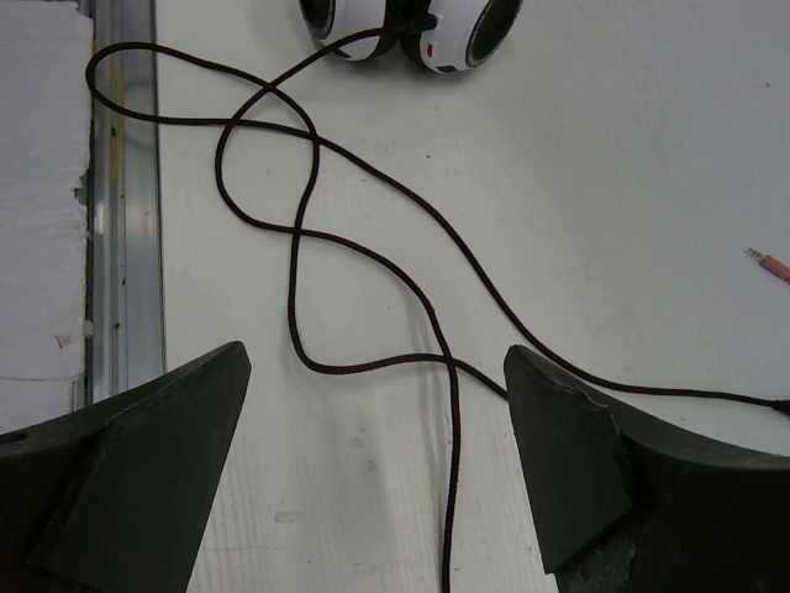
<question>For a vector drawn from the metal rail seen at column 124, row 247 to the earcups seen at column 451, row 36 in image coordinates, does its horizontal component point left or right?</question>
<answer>right</answer>
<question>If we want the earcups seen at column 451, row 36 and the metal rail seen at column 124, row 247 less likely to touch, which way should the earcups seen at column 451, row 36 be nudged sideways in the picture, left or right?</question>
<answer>right</answer>
